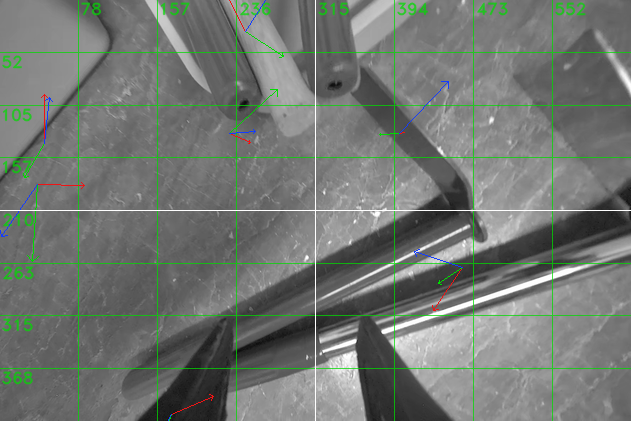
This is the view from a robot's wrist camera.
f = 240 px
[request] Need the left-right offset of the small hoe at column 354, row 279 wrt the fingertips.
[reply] 0.049 m to the right.
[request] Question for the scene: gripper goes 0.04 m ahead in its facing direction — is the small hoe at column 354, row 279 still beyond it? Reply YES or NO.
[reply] YES.
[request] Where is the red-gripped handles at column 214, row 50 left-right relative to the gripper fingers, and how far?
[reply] 0.043 m to the left.
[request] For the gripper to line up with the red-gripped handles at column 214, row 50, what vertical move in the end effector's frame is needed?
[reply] 0.099 m up.
